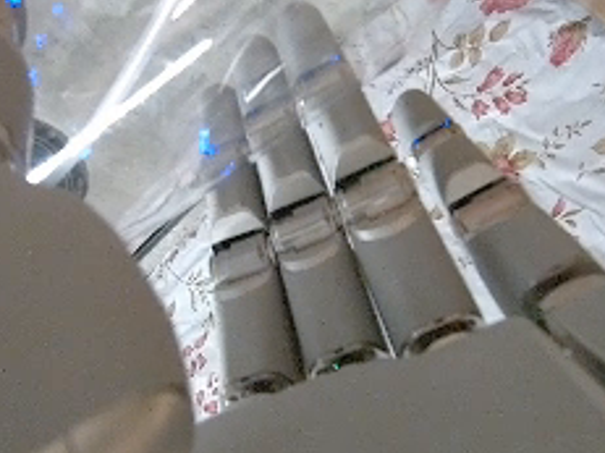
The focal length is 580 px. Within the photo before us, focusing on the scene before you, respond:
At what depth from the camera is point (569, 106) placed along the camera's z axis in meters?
0.57

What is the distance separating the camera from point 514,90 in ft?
2.01

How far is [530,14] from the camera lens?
0.62 m

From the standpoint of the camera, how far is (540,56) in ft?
1.99

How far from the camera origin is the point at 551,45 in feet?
1.97

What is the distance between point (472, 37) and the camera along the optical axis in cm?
65.9
